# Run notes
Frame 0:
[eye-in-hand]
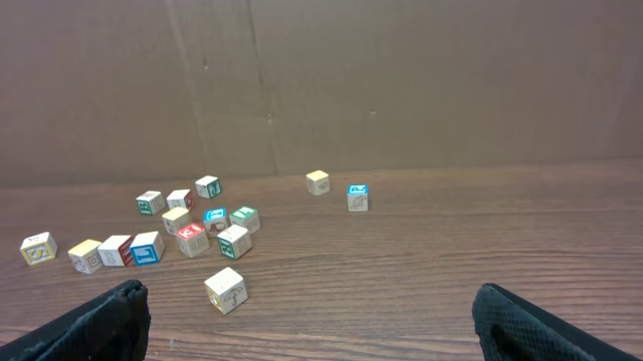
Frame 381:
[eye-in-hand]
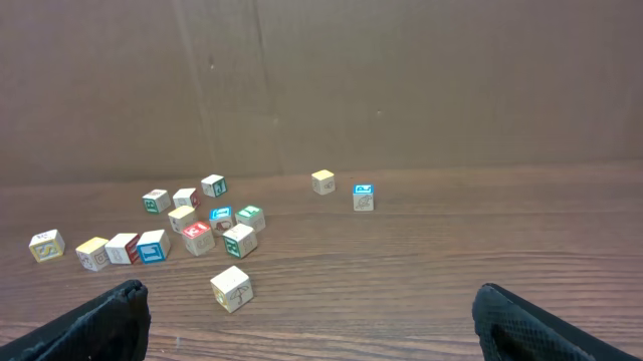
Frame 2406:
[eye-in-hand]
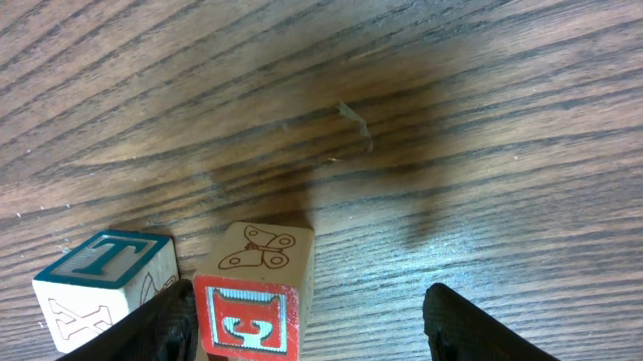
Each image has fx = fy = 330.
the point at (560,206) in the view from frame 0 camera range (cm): 45.2
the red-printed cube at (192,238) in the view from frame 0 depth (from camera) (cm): 42.7
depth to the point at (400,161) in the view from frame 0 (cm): 62.2
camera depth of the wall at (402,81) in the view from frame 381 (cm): 56.0
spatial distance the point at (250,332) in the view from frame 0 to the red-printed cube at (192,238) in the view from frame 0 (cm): 16.7
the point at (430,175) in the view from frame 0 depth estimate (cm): 58.1
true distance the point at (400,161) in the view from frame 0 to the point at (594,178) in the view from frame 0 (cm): 30.4
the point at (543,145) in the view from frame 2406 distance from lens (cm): 9.4
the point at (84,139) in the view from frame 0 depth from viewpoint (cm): 69.8
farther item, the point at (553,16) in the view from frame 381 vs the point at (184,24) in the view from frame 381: point at (184,24) in the view from frame 381
